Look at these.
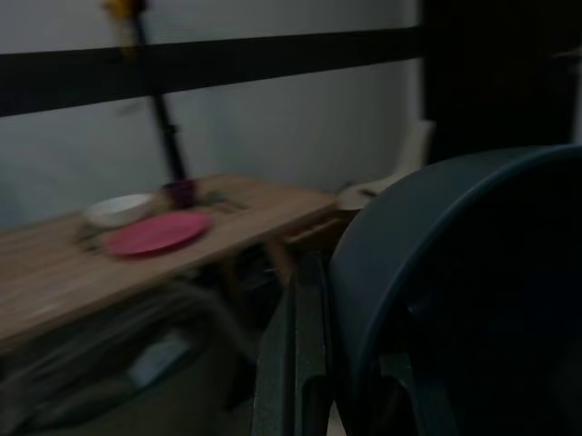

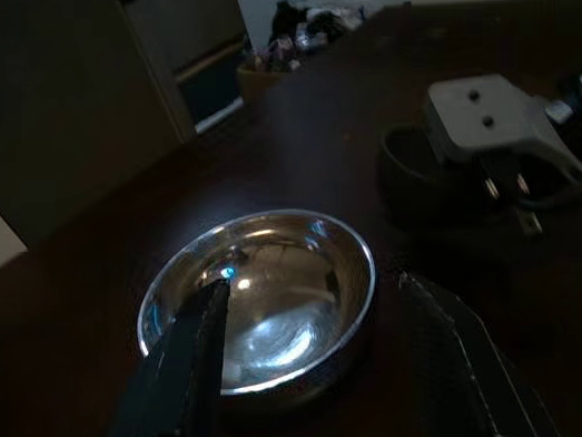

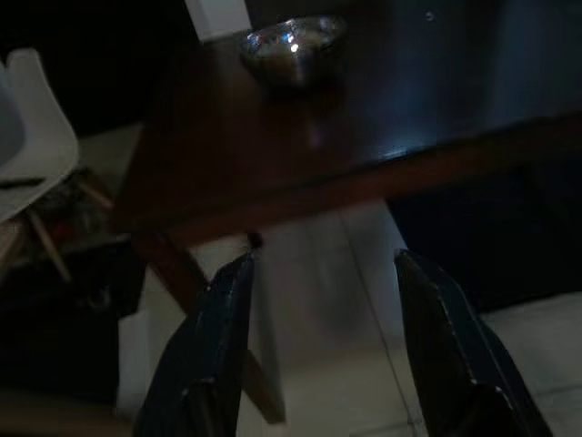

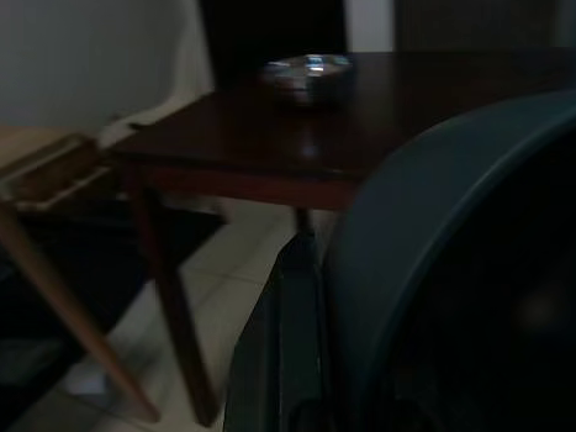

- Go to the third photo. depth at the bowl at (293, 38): 0.549 m
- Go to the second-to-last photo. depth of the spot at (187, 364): 0.069 m
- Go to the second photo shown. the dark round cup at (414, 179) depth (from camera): 0.311 m
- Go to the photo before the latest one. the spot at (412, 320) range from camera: 0.096 m
